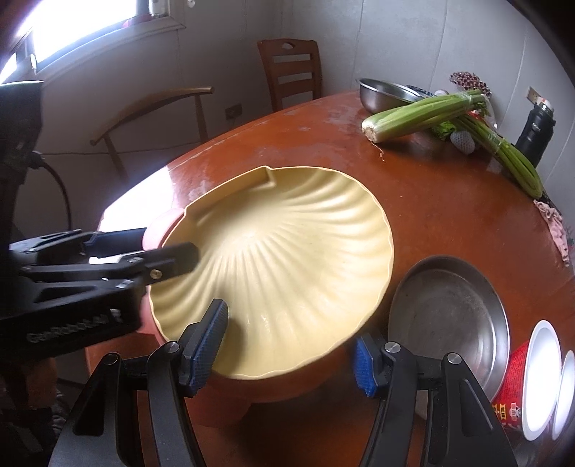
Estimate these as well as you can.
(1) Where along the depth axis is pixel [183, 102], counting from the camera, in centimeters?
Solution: 71.5 cm.
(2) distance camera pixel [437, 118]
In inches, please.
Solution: 10.7 in.
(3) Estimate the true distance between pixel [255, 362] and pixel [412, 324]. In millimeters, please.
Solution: 120 mm.
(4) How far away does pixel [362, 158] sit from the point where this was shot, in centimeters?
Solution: 26.8 cm.
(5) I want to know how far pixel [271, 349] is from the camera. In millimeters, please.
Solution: 100 mm.
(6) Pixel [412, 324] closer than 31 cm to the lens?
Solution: Yes.
